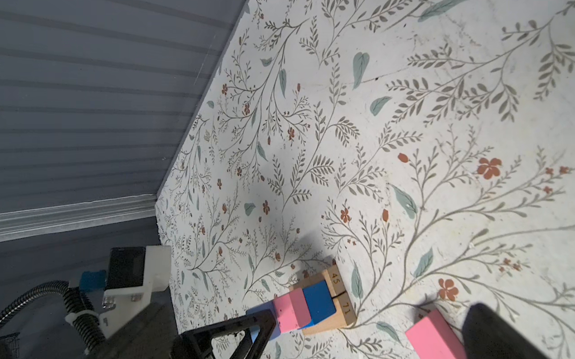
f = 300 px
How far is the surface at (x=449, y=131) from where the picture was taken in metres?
About 0.20 metres from the camera.

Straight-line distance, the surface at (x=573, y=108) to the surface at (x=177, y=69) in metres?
About 0.53 metres apart.

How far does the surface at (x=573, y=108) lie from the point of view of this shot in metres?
It's about 0.15 metres away.

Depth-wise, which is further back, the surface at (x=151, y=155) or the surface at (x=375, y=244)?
That's the surface at (x=151, y=155).

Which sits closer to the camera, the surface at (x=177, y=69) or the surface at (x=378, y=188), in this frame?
The surface at (x=378, y=188), it seems.

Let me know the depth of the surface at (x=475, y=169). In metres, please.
Estimated at 0.19 metres.

